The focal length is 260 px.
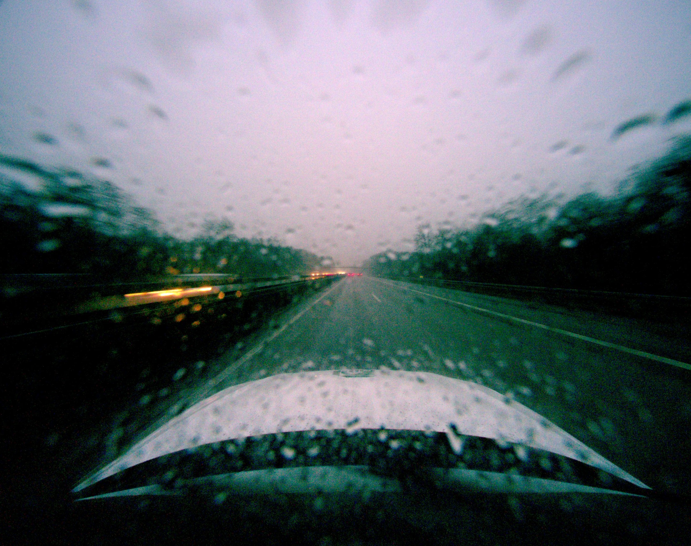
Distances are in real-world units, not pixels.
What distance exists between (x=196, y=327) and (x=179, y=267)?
4678cm

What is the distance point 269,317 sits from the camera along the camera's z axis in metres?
8.94

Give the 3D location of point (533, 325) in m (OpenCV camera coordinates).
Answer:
(5.12, 1.48, 7.22)

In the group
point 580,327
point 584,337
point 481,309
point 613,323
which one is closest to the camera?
point 584,337

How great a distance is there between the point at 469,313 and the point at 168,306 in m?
9.40

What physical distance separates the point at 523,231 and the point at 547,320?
45.8 m

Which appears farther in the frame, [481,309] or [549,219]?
[549,219]

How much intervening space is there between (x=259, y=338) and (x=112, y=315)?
2722 mm

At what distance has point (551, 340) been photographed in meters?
5.56

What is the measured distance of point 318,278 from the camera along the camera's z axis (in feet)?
106

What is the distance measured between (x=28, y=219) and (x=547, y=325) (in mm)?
56532

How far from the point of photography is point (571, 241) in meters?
32.6

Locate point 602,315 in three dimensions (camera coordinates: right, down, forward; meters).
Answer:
(8.57, 1.49, 8.79)

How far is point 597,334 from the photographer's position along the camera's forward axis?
6.19 meters

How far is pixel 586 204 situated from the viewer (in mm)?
33787

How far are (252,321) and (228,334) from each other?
4.71 feet

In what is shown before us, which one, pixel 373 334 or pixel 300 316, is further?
pixel 300 316

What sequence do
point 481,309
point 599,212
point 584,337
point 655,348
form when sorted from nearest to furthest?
point 655,348 → point 584,337 → point 481,309 → point 599,212

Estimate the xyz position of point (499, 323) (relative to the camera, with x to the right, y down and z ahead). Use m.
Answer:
(4.32, 1.49, 7.47)

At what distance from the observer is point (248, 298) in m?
9.41

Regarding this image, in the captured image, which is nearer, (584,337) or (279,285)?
(584,337)

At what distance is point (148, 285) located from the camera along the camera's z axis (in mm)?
5107

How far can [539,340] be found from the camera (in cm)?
567
